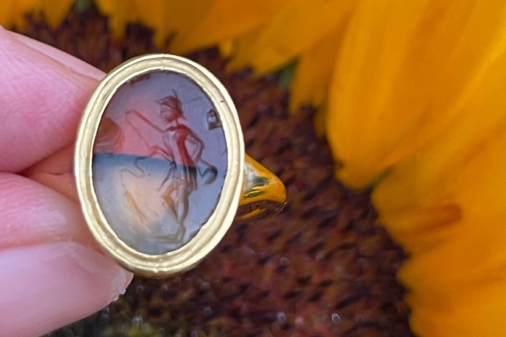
Any idea how wide the gold bezel setting located at (227, 188) is? Measure in millimetres. Leave out the unit. Answer: 13
need distance the gold ring located at (164, 166) to the gold bezel setting located at (227, 188)
Measure in millimetres. Leave out the unit. Answer: 5
